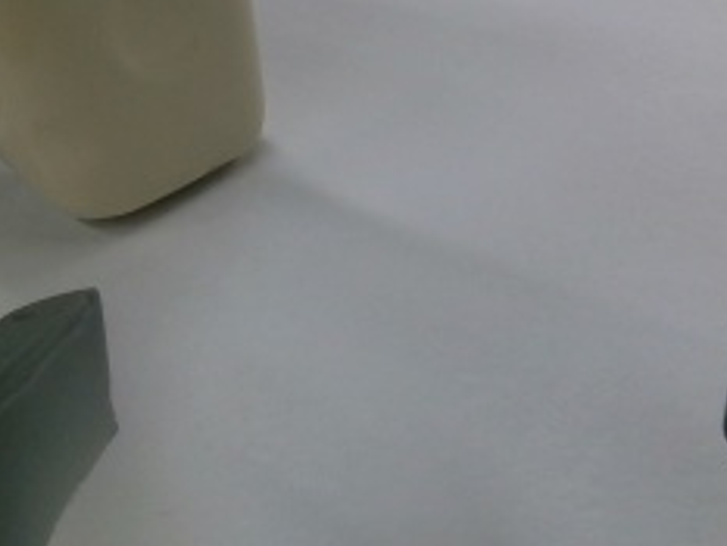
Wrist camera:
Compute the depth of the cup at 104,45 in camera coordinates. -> 17.9 cm
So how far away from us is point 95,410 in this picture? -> 8.7 cm
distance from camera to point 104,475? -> 15.1 cm
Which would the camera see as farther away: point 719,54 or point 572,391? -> point 719,54
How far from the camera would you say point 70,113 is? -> 18.4 cm
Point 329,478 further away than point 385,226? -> nope
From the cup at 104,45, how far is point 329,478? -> 12.6 cm
